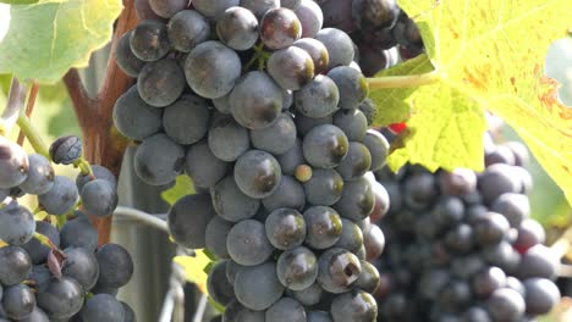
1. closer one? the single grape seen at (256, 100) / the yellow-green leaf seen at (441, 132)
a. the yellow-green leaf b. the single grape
b. the single grape
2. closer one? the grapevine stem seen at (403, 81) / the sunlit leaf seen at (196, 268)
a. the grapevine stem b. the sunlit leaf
a. the grapevine stem
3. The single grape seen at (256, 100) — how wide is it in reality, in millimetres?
14mm
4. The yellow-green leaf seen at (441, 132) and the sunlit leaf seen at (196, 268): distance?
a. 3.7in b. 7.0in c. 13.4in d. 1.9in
a. 3.7in
